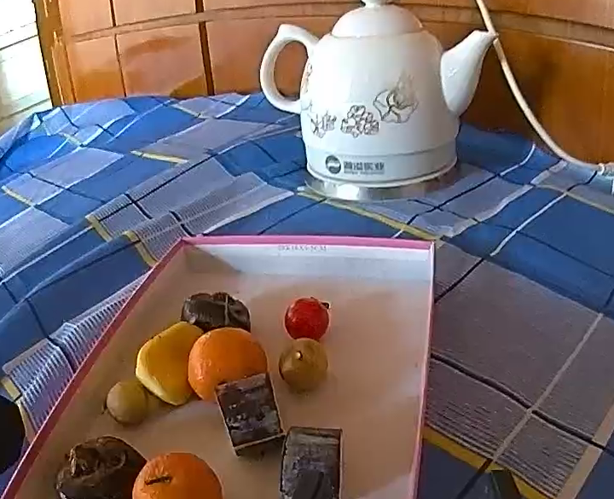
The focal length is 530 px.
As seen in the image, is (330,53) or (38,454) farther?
(330,53)

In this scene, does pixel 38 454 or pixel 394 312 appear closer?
pixel 38 454

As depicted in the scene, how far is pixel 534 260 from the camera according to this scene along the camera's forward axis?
0.356 meters

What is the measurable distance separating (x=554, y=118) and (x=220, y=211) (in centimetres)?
35.7

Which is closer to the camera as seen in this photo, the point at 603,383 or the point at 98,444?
the point at 98,444

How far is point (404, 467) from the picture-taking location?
21.9 cm

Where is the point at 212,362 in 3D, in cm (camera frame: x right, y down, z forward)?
(-4.7, 5.4, 24.9)

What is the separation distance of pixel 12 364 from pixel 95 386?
105 millimetres

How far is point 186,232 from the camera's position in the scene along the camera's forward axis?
45.7 cm

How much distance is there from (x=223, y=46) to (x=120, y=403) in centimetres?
74.6

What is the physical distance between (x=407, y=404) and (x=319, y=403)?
1.79 inches

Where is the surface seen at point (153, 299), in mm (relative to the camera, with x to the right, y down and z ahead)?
(-105, 31, 343)

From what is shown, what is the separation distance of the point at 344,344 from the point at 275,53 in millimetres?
336

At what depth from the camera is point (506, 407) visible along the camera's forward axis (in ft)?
0.805

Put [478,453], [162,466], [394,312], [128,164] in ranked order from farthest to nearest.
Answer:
1. [128,164]
2. [394,312]
3. [478,453]
4. [162,466]

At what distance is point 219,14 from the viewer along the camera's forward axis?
0.833 m

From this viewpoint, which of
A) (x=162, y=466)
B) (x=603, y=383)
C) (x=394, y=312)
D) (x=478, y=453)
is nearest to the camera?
(x=162, y=466)

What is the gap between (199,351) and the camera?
0.835 ft

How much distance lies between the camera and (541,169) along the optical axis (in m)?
0.506

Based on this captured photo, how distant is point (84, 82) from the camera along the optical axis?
1330 millimetres

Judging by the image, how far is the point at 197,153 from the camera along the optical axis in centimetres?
64.7

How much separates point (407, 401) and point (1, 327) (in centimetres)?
29.5

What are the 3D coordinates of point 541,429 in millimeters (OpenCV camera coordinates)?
(116, 88, 231)
